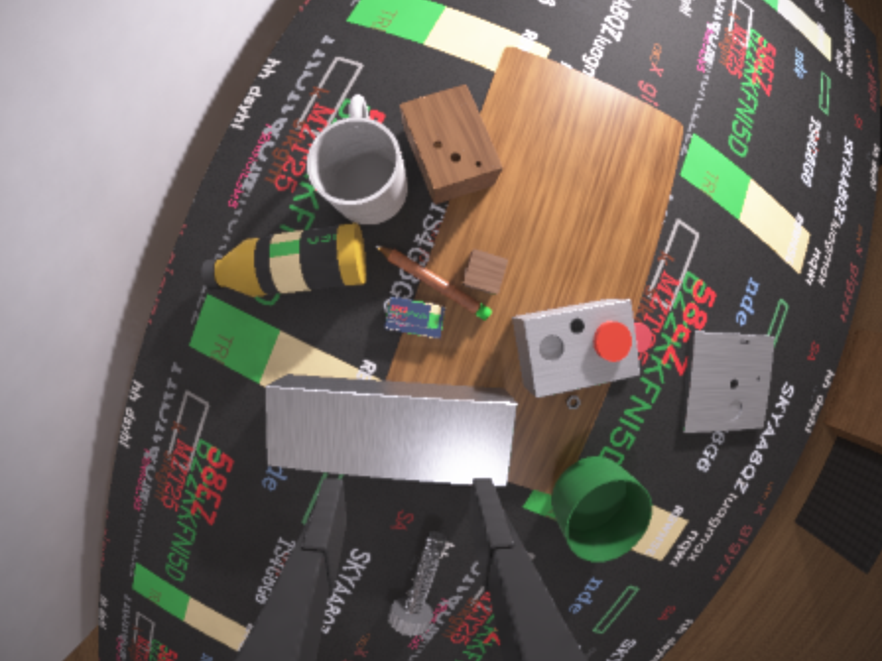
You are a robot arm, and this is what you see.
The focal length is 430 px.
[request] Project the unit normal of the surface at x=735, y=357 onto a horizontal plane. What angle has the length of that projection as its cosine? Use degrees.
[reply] Approx. 90 deg
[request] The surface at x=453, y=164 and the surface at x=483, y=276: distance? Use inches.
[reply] Approx. 3.9 inches
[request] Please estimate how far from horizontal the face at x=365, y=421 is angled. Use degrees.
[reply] Approx. 0 deg
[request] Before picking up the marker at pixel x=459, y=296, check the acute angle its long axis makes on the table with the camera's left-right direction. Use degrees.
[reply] Approx. 32 deg
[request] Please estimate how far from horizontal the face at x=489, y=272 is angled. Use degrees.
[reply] Approx. 0 deg
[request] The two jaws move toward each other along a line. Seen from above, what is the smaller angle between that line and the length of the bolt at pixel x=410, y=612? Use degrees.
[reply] Approx. 76 deg
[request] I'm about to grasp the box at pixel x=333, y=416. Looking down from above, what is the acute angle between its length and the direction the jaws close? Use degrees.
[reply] Approx. 4 deg
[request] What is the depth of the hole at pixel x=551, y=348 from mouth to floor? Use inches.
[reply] Approx. 0.3 inches
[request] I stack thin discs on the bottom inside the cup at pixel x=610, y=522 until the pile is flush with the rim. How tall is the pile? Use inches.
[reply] Approx. 2.4 inches
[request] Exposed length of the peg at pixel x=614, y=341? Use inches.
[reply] Approx. 0.4 inches
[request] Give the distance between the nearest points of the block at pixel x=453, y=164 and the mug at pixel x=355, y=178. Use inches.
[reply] Approx. 0.6 inches
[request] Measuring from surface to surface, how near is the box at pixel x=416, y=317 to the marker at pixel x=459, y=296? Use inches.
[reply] Approx. 0.3 inches
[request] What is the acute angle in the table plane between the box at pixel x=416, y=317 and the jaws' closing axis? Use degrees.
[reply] Approx. 11 deg
